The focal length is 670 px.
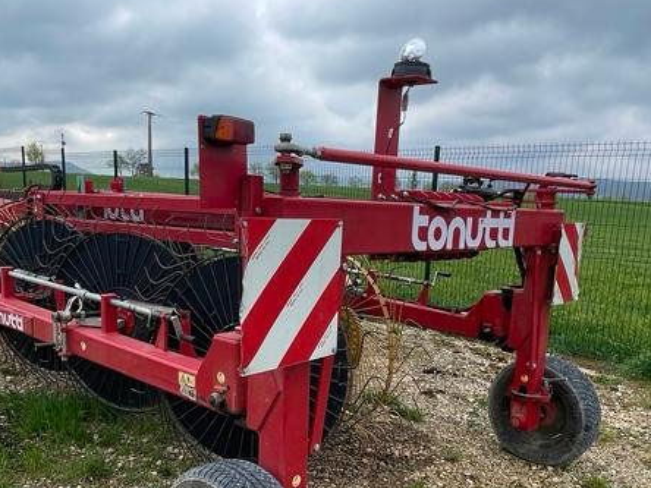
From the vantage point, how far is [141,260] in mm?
3763

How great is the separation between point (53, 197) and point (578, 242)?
3160 millimetres

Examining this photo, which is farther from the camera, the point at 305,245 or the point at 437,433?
the point at 437,433

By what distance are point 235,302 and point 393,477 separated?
125cm

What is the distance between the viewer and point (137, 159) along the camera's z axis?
14609mm

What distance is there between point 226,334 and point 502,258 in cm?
859

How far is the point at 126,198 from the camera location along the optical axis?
3.92 m

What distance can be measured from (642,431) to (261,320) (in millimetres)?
3299

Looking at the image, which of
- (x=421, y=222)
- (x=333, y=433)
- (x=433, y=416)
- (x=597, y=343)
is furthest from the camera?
(x=597, y=343)

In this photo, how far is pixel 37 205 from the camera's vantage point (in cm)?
451

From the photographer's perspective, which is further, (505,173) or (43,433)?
(43,433)

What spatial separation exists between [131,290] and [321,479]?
4.91ft

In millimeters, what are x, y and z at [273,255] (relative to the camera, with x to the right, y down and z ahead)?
(-159, 46, 2057)

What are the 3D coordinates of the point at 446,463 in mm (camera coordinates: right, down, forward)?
(671, 1228, 3592)

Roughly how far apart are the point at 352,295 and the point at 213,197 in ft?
3.88

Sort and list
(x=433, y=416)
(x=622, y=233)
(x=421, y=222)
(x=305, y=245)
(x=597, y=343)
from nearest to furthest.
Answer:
1. (x=305, y=245)
2. (x=421, y=222)
3. (x=433, y=416)
4. (x=597, y=343)
5. (x=622, y=233)

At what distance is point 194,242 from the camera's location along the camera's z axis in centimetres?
346

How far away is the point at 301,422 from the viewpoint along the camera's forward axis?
7.03 feet

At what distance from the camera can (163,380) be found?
232 cm

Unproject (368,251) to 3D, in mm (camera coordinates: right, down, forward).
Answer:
(151, 38, 2373)

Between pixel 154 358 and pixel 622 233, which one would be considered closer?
pixel 154 358

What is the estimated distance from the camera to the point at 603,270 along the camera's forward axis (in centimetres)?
1127

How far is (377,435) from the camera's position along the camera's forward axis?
3884 millimetres
